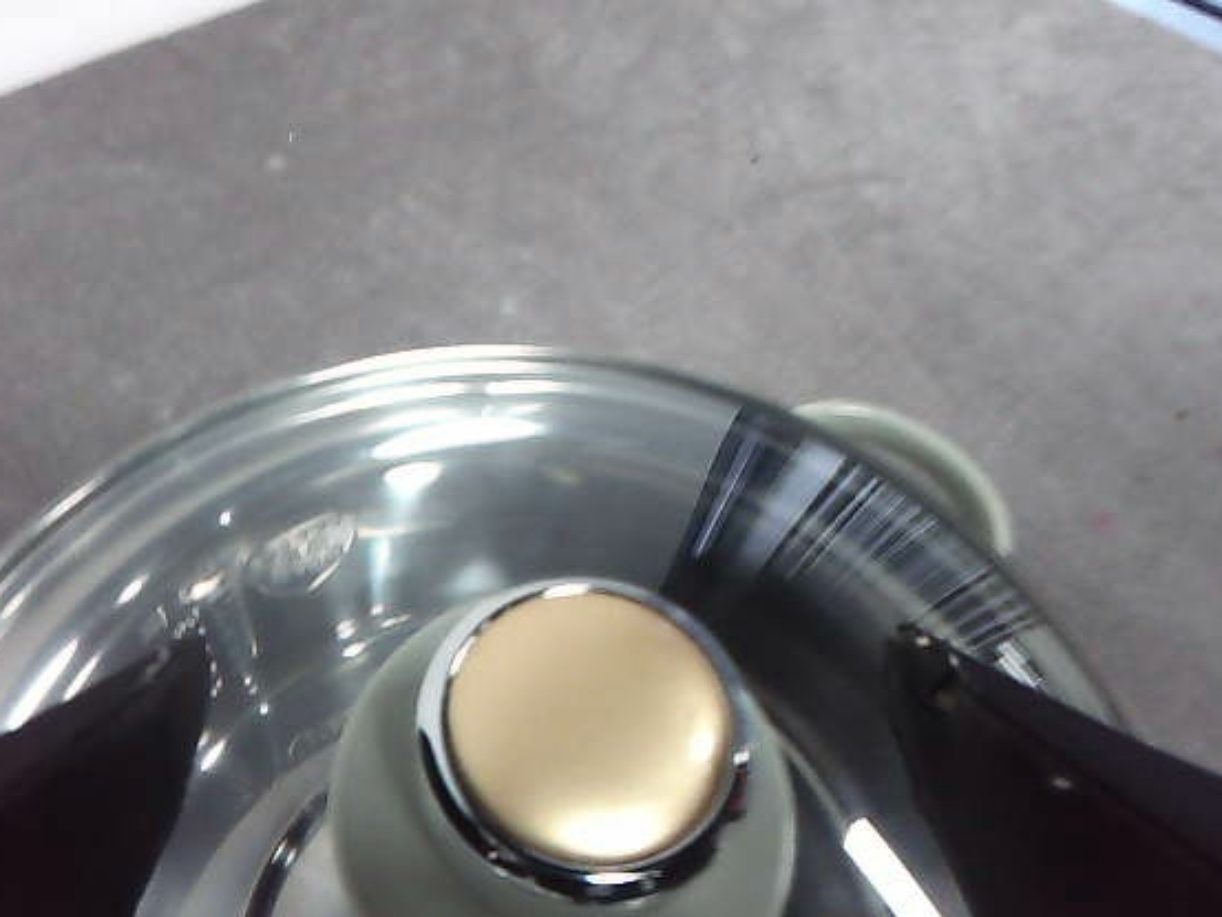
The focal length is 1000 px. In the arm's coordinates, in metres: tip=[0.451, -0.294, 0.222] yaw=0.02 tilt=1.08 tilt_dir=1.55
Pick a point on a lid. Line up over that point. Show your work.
Lid: pixel (381, 504)
Spot straight below the gripper: (543, 709)
Error right in the picture ~ -0.036 m
Error up in the picture ~ 0.085 m
Picture right, in the arm's axes = (cos(yaw), sin(yaw)) = (cos(0.02), sin(0.02)) = (1.000, 0.020)
Picture up, in the arm's axes = (-sin(yaw), cos(yaw)) = (-0.020, 1.000)
Move = error right * picture right + error up * picture up = -0.036 * (1.000, 0.020) + 0.085 * (-0.020, 1.000) = (-0.038, 0.084) m
Goal = tip + move = (0.451, -0.294) + (-0.038, 0.084) = (0.413, -0.210) m
Distance to move = sqrt((-0.038)**2 + 0.084**2) = 0.092 m
Lined up before the move (within 0.02 m)? 0.092 >= 0.02, so no
